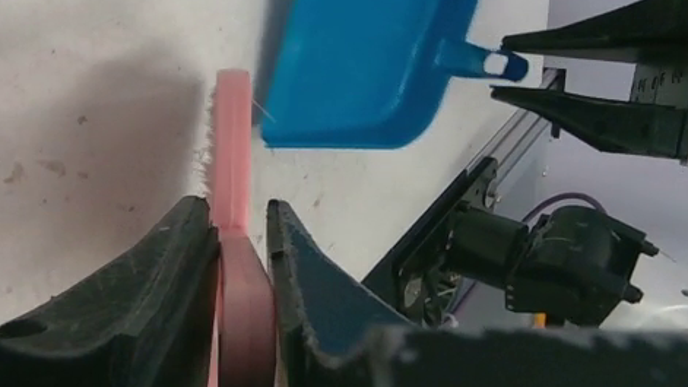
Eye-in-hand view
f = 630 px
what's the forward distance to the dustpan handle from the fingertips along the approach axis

approximately 18.9 cm

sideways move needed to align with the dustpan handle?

right: 11.9 cm

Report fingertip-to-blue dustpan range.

approximately 23.7 cm

